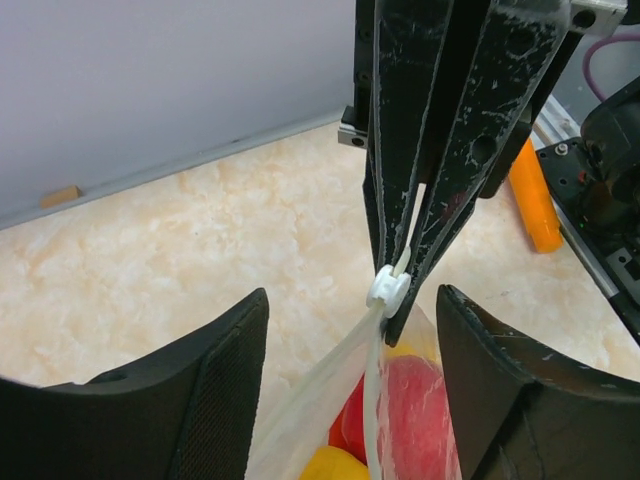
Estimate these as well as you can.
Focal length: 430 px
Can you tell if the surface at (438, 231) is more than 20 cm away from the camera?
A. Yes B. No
B.
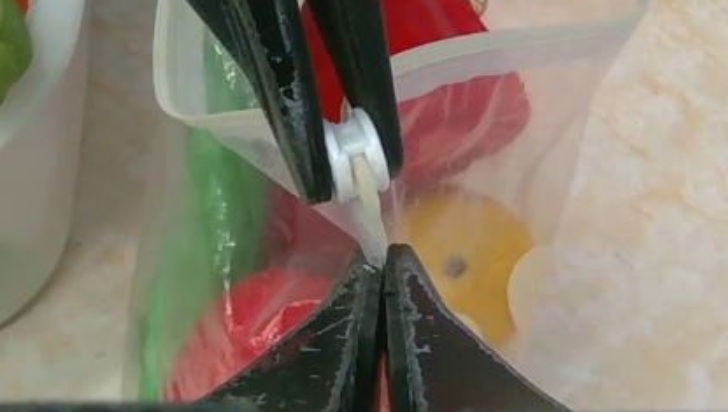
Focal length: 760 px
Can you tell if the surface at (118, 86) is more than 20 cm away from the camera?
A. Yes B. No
A.
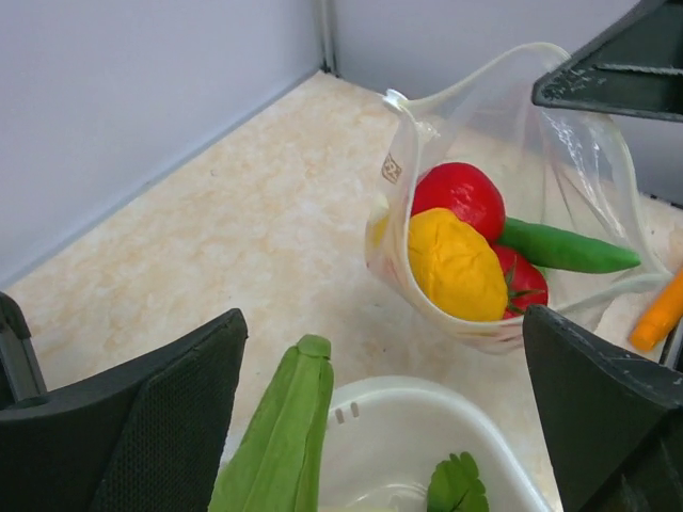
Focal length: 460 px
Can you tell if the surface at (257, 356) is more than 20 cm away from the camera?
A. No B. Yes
B.
